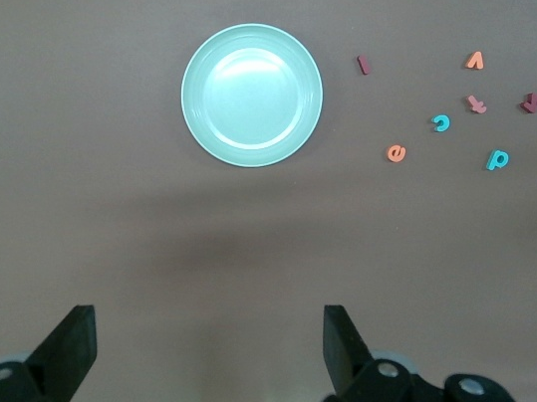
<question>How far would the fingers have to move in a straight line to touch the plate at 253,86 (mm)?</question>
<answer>430</answer>
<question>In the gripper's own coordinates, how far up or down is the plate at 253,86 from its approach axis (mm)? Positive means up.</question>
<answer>144</answer>
